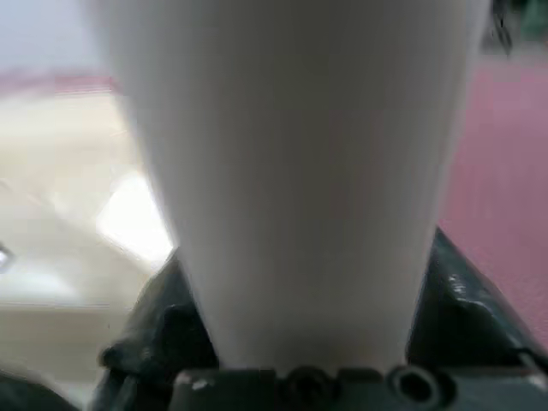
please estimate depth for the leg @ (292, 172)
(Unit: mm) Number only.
52

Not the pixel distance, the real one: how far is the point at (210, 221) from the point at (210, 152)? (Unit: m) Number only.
0.013

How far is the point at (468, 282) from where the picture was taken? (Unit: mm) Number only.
62

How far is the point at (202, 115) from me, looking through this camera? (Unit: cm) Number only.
5.0

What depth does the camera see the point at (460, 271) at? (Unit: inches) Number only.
2.5

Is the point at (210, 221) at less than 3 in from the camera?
Yep.

